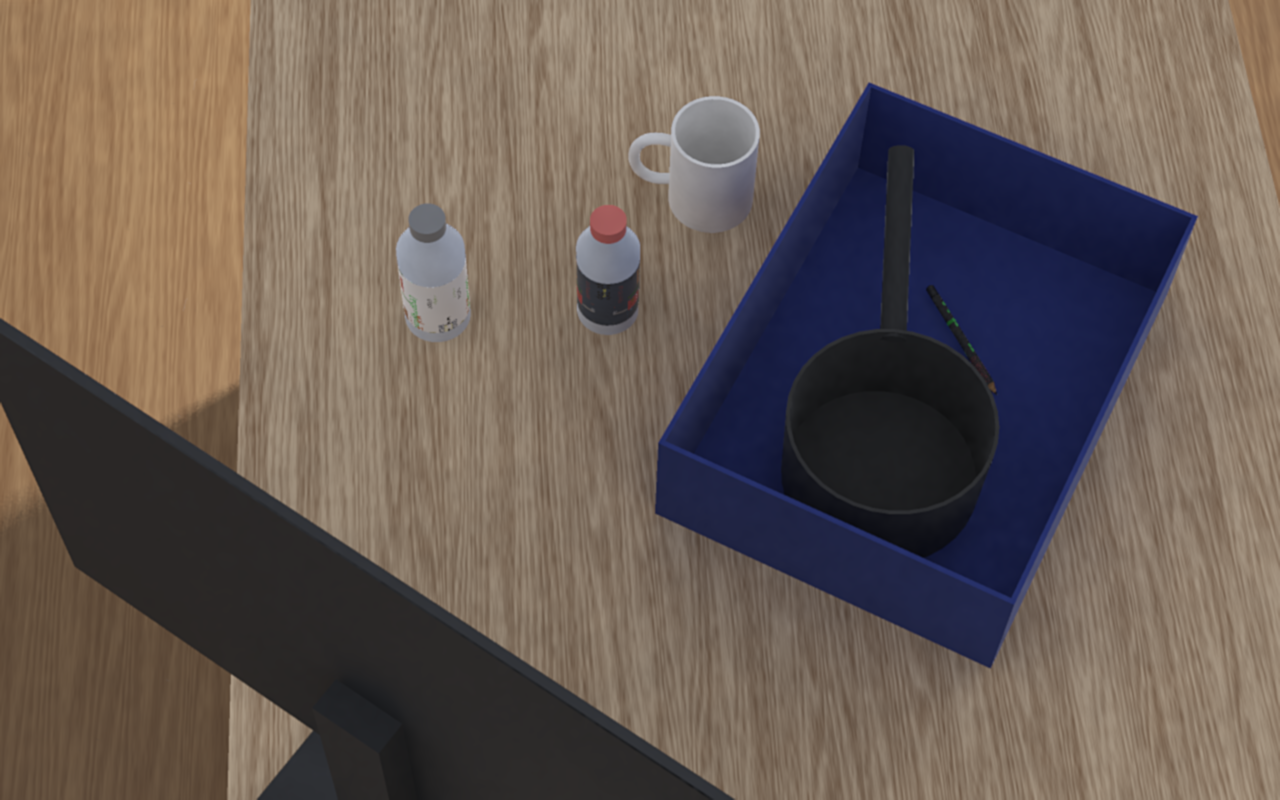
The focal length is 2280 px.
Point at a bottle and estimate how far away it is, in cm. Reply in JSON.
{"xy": [608, 272], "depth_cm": 188.8}
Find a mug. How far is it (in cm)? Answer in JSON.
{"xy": [713, 143], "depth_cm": 203.2}
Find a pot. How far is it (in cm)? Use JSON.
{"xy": [891, 414], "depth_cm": 192.7}
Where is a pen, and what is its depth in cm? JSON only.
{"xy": [960, 336], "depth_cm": 196.3}
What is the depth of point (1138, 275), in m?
1.991
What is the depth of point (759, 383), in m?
1.945
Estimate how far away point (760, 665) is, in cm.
181.8
